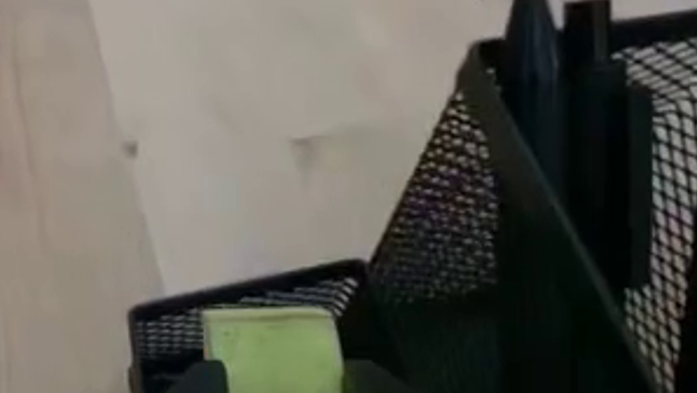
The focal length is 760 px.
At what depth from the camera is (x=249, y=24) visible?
251 millimetres

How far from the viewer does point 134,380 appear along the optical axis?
0.155 m

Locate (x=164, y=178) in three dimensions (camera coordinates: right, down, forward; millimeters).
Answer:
(-52, -5, 210)

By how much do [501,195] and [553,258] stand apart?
13mm

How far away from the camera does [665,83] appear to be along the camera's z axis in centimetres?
12.8

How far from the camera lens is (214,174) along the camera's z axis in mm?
215

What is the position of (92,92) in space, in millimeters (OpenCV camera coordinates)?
(-77, -32, 221)

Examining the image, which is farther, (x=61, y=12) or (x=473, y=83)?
(x=61, y=12)

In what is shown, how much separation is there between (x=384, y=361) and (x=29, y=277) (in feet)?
0.308

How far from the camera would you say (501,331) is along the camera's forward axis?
4.85 inches

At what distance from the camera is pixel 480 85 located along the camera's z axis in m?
0.118

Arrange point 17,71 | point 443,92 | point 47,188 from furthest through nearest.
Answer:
point 443,92
point 17,71
point 47,188

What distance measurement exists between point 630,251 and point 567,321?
0.050 ft

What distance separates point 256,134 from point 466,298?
0.366 ft

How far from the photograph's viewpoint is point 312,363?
10.4cm

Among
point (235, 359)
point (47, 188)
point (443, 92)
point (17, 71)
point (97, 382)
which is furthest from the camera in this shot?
point (443, 92)

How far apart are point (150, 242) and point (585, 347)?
0.123m

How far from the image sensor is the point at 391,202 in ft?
0.733

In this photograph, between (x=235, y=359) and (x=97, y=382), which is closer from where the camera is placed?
(x=235, y=359)

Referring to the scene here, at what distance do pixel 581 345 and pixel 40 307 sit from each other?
129mm

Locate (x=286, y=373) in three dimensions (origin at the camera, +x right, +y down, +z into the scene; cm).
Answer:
(-0.9, 2.4, 10.2)

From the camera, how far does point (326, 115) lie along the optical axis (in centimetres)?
23.6

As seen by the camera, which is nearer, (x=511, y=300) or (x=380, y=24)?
(x=511, y=300)
